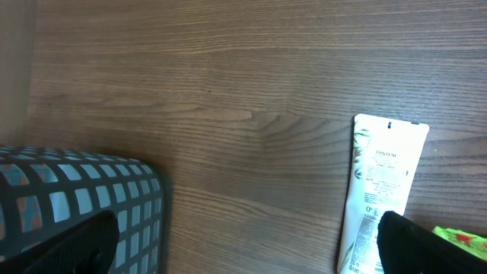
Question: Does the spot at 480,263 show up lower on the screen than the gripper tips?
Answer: yes

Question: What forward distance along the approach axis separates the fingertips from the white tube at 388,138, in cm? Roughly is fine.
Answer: 18 centimetres

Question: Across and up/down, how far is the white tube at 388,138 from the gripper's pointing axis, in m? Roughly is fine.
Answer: right by 0.16 metres, down by 0.05 metres

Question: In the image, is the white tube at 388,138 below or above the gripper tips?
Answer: above

